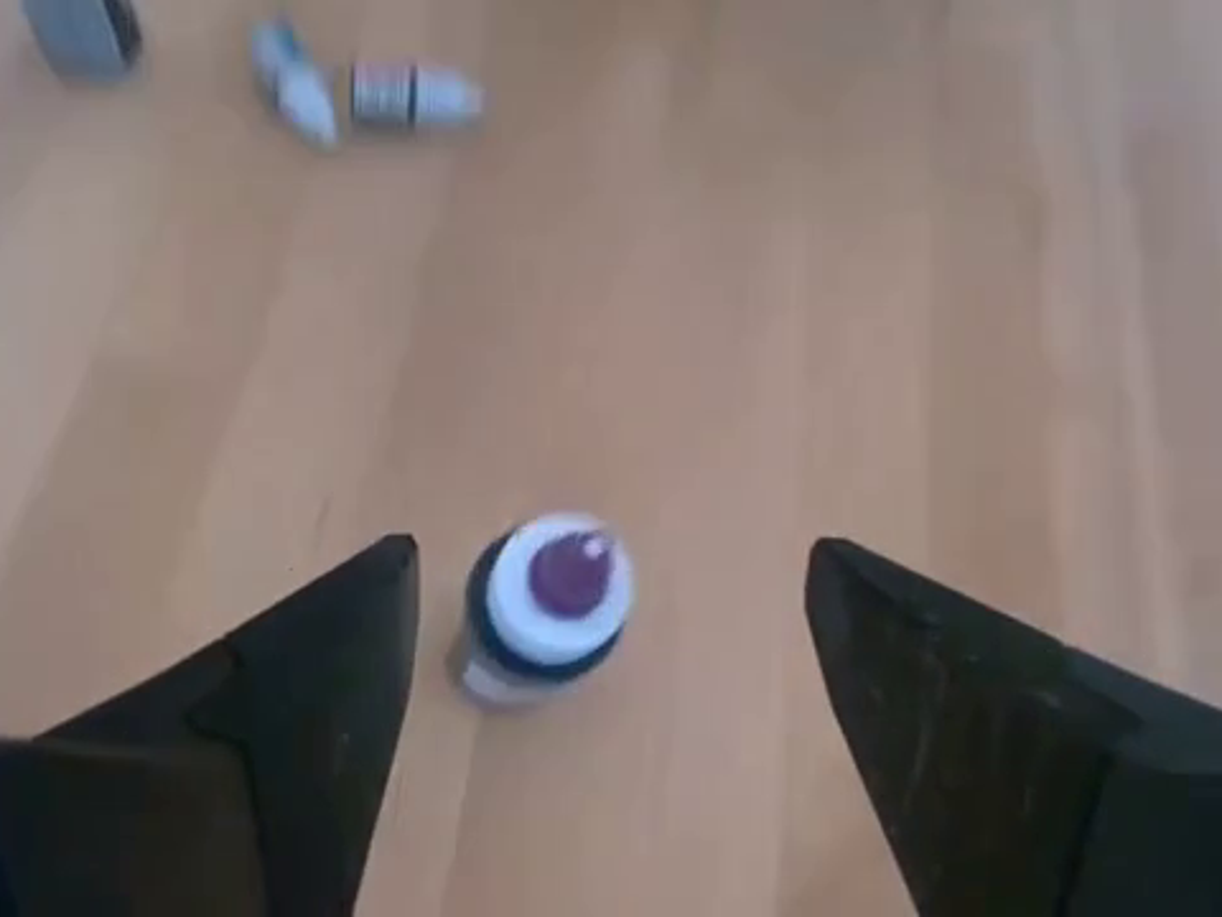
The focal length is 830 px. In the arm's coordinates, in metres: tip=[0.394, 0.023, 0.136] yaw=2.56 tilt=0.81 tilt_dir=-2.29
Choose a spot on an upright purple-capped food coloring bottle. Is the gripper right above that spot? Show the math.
Upright purple-capped food coloring bottle: at (551, 607)
Going straight down, the gripper lands at: (535, 692)
Gap right in the image ≈ 0.000 m
Gap up in the image ≈ 0.013 m
Image right, in the arm's axes = (cos(yaw), sin(yaw)) = (cos(2.56), sin(2.56)) = (-0.836, 0.549)
Image up, in the arm's axes = (-sin(yaw), cos(yaw)) = (-0.549, -0.836)
Move = gap right × image right + gap up × image up = 0.000 × (-0.836, 0.549) + 0.013 × (-0.549, -0.836) = (-0.007, -0.011) m
Target = tip + move = (0.394, 0.023) + (-0.007, -0.011) = (0.387, 0.012) m
Distance to move = √((-0.007)² + (-0.011)²) = 0.013 m
Lined up (within 0.02 m)? 0.013 < 0.02, so yes
